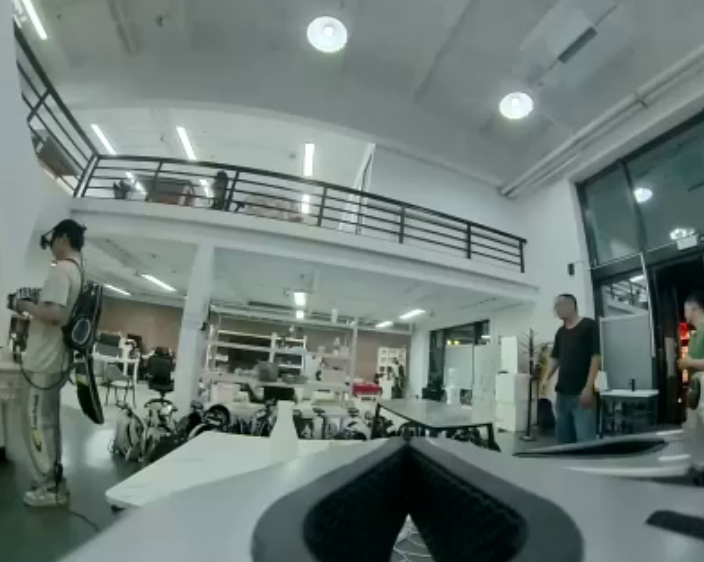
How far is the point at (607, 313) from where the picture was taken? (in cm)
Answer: 296.6cm
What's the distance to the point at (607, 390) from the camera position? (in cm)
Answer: 249.0cm
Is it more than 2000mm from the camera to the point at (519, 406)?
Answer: yes
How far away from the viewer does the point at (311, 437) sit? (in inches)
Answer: 91.6in
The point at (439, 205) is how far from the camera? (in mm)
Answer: 4581mm
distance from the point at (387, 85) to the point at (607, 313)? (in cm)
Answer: 530.7cm
